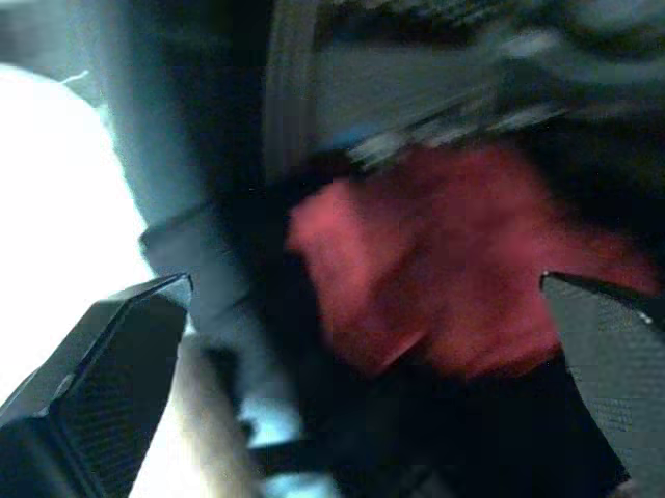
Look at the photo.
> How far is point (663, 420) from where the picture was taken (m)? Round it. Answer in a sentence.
The camera sees point (663, 420) at a depth of 0.06 m.
